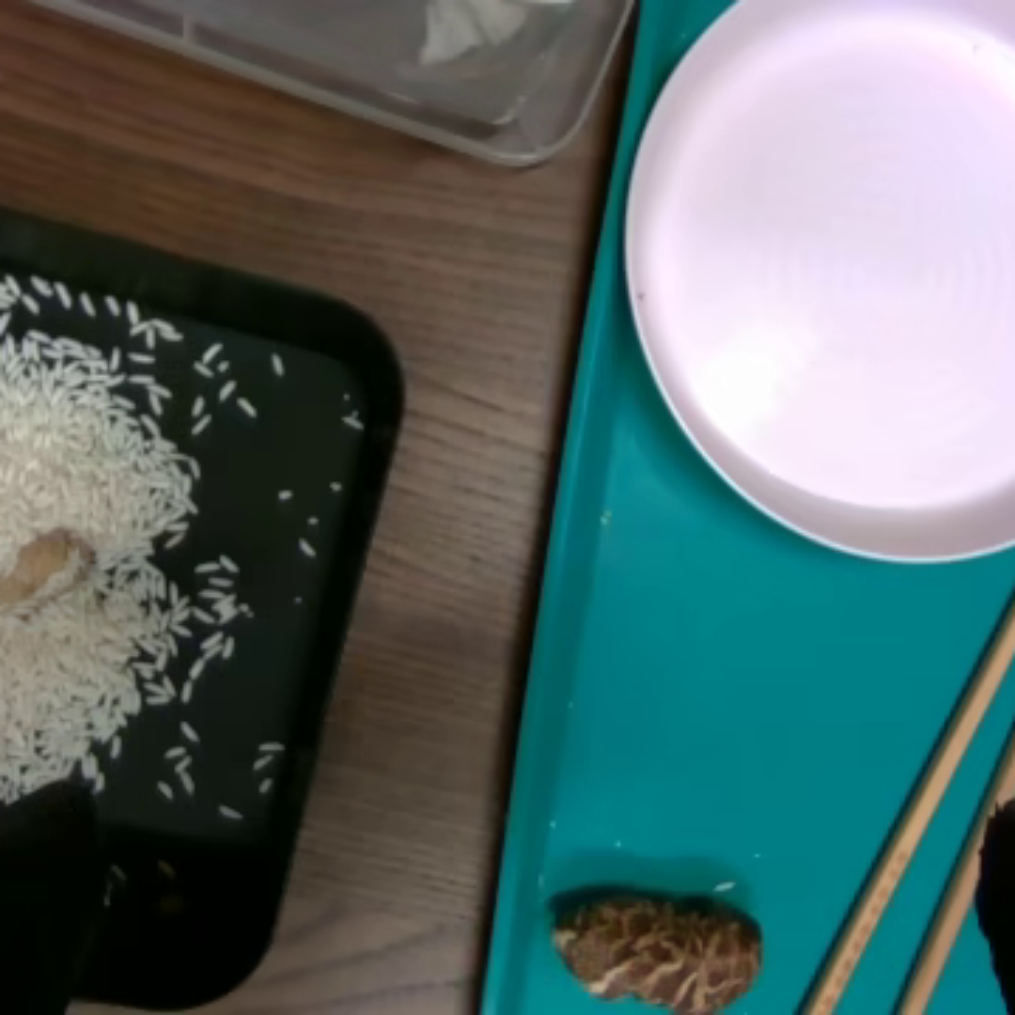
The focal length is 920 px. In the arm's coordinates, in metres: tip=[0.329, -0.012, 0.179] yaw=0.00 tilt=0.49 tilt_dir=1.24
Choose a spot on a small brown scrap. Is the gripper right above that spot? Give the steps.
Small brown scrap: pixel (666, 954)
Going straight down, the gripper lands at: (438, 621)
Gap right in the picture ≈ 0.064 m
Gap up in the picture ≈ -0.093 m
Picture right, in the arm's axes = (cos(yaw), sin(yaw)) = (cos(0.00), sin(0.00)) = (1.000, 0.000)
Picture up, in the arm's axes = (-sin(yaw), cos(yaw)) = (0.000, 1.000)
Move = gap right × picture right + gap up × picture up = 0.064 × (1.000, 0.000) + (-0.093) × (0.000, 1.000) = (0.064, -0.093) m
New position = tip + move = (0.329, -0.012) + (0.064, -0.093) = (0.393, -0.105) m
Distance to move = √(0.064² + (-0.093)²) = 0.113 m
Lined up (within 0.02 m)? 0.113 ≥ 0.02, so no
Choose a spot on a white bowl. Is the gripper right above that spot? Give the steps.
White bowl: pixel (912, 235)
Going straight down, the gripper lands at: (438, 621)
Gap right in the picture ≈ 0.149 m
Gap up in the picture ≈ 0.124 m
Picture right, in the arm's axes = (cos(yaw), sin(yaw)) = (cos(0.00), sin(0.00)) = (1.000, 0.000)
Picture up, in the arm's axes = (-sin(yaw), cos(yaw)) = (0.000, 1.000)
Move = gap right × picture right + gap up × picture up = 0.149 × (1.000, 0.000) + 0.124 × (0.000, 1.000) = (0.149, 0.124) m
New position = tip + move = (0.329, -0.012) + (0.149, 0.124) = (0.478, 0.112) m
Distance to move = √(0.149² + 0.124²) = 0.194 m
Lined up (within 0.02 m)? 0.194 ≥ 0.02, so no
